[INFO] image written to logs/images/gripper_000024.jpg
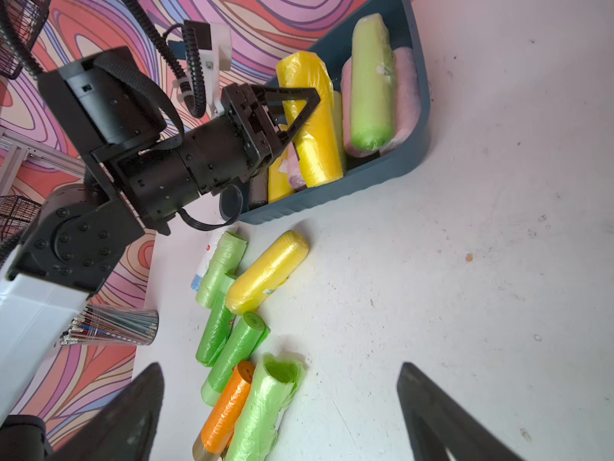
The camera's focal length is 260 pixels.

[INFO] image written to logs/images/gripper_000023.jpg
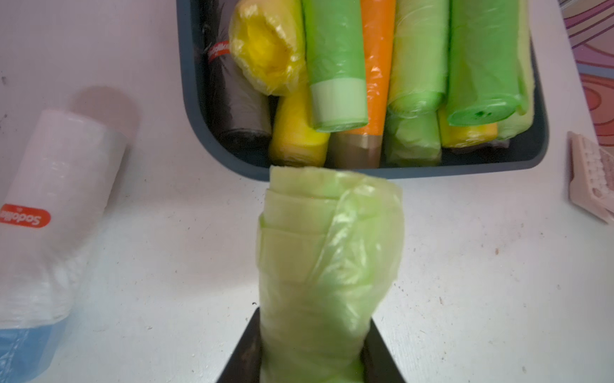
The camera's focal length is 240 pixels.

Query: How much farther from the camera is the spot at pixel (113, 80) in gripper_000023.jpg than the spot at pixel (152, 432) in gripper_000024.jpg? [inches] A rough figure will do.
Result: 4 inches
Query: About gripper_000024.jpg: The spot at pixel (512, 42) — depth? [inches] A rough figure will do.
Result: 12 inches
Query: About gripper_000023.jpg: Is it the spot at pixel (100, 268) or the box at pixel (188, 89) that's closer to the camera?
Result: the box at pixel (188, 89)
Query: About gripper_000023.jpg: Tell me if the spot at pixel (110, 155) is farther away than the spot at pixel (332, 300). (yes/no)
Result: yes
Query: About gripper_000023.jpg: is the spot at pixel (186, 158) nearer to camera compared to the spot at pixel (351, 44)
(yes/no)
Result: no
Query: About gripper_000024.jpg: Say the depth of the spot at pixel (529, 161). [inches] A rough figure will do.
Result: 11 inches
